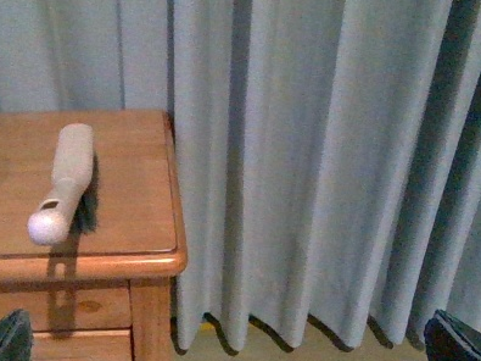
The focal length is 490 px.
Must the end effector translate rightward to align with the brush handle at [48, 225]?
Nope
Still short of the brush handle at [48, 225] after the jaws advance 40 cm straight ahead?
Nope
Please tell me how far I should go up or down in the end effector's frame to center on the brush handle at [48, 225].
9.7 cm down
